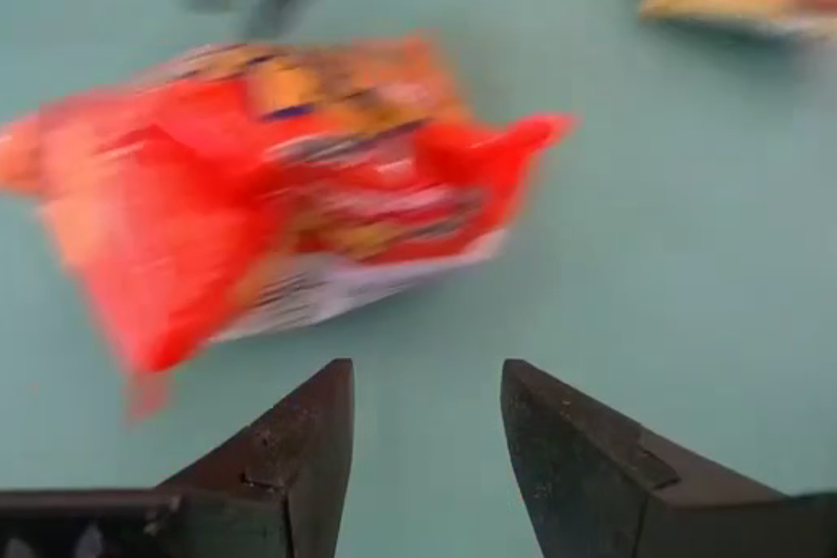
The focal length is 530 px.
Aligning the TCP with the orange-red Spicy Chicken packet at pixel 267,184 requires a shift to the left.
The range from the camera to the orange-red Spicy Chicken packet at pixel 267,184 is 4 inches.
